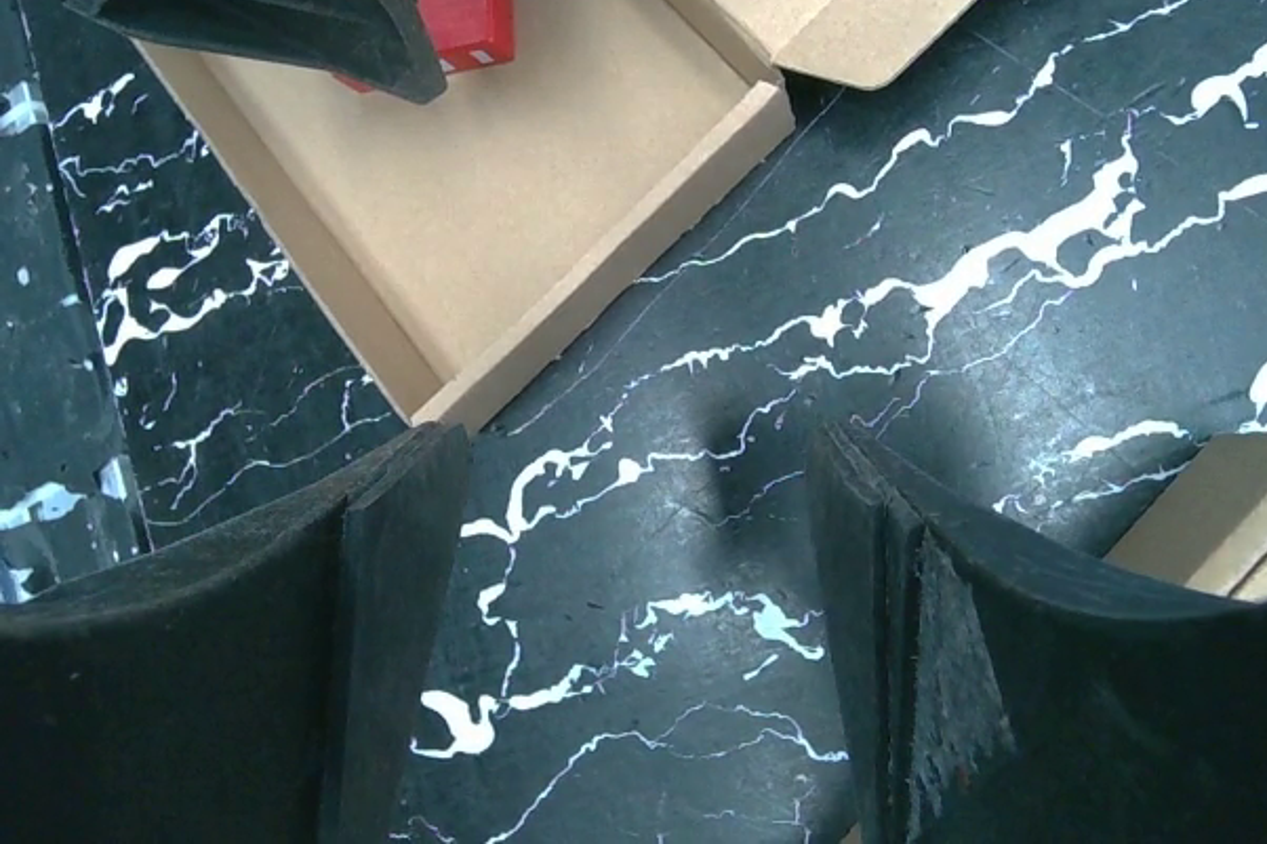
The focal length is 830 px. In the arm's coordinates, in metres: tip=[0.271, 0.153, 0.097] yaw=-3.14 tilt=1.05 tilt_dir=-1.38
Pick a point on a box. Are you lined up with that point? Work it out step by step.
Box: at (459, 232)
Where the gripper would land, going straight down: (731, 448)
Error right in the picture ~ -0.085 m
Error up in the picture ~ 0.066 m
Picture right, in the arm's axes = (cos(yaw), sin(yaw)) = (cos(-3.14), sin(-3.14)) = (-1.000, -0.002)
Picture up, in the arm's axes = (-sin(yaw), cos(yaw)) = (0.002, -1.000)
Move = error right * picture right + error up * picture up = -0.085 * (-1.000, -0.002) + 0.066 * (0.002, -1.000) = (0.085, -0.066) m
Target = tip + move = (0.271, 0.153) + (0.085, -0.066) = (0.356, 0.087) m
Length of the move = sqrt(0.085**2 + (-0.066)**2) = 0.108 m
Lined up (within 0.02 m)? 0.108 >= 0.02, so no
